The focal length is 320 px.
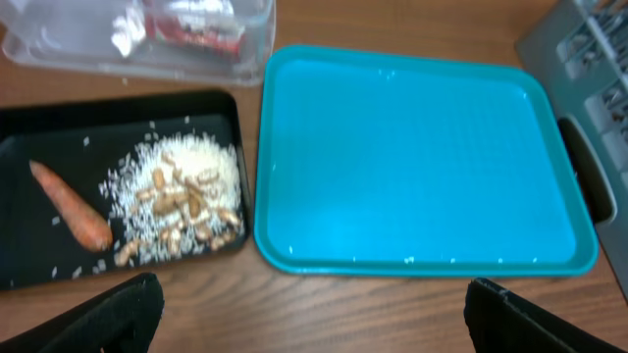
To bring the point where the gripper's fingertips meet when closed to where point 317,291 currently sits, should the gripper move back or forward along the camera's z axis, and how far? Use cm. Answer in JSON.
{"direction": "forward", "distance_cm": 23.8}

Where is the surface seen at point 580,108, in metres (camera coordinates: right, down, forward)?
(0.360, -0.094, 0.428)

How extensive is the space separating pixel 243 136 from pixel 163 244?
15.2cm

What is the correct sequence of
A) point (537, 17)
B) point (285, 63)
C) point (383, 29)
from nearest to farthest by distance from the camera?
point (285, 63)
point (383, 29)
point (537, 17)

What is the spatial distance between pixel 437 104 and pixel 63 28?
49.2 centimetres

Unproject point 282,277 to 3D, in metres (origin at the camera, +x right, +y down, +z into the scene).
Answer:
(-0.034, 0.104, 0.334)

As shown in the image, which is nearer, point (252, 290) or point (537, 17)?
point (252, 290)

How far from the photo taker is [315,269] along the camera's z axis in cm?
32.7

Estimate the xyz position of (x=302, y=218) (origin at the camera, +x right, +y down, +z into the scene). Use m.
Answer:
(-0.014, 0.046, 0.359)

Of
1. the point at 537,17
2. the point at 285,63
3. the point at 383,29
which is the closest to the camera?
the point at 285,63

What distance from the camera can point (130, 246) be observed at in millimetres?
319

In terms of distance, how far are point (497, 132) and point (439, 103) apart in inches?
3.56

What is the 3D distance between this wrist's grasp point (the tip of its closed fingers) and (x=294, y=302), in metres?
0.250

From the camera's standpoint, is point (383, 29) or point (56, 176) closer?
point (56, 176)

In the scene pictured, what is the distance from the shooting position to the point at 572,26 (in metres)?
0.436

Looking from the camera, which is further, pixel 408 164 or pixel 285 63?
pixel 285 63

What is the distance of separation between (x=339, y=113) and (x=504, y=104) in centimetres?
25.5

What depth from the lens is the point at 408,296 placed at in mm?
344

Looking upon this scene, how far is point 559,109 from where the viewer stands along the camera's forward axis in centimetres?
45.5

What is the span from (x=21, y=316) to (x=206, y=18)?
333mm

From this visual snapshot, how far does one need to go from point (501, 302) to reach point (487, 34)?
0.576 m

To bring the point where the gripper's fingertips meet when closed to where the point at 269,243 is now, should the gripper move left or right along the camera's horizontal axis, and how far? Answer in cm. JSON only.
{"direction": "left", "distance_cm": 4.8}

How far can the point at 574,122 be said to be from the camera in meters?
0.434

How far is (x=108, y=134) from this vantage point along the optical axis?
365mm

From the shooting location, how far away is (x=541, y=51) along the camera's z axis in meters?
0.483

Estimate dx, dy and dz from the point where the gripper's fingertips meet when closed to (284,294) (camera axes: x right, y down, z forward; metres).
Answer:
(-0.031, 0.087, 0.233)

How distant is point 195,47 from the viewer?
0.402 m
